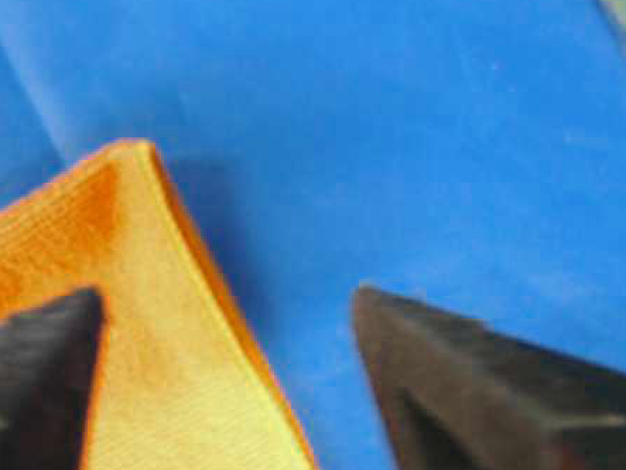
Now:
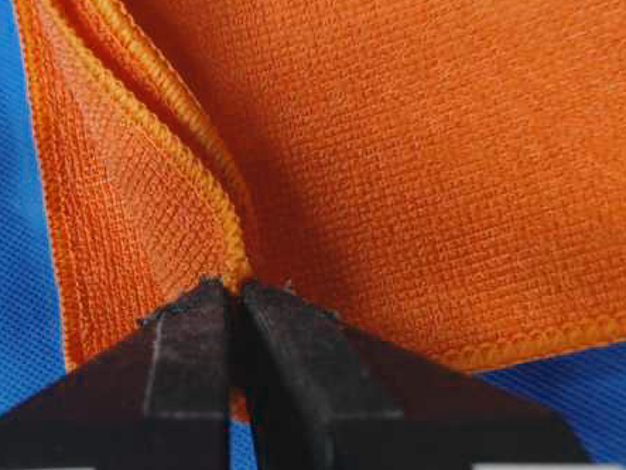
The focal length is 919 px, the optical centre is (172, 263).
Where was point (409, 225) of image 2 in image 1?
out of view
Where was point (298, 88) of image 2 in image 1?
out of view
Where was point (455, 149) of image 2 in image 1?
out of view
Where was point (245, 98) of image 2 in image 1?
out of view
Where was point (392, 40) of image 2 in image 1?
out of view
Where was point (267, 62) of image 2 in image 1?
out of view
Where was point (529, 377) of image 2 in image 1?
out of view
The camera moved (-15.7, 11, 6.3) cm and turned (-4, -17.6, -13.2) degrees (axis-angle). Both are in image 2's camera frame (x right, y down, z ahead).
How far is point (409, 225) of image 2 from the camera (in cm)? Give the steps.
Match in image 1: out of view, so can't triangulate
Depth ≈ 17.5 cm
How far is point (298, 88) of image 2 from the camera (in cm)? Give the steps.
Match in image 1: out of view, so can't triangulate
Depth ≈ 18.2 cm
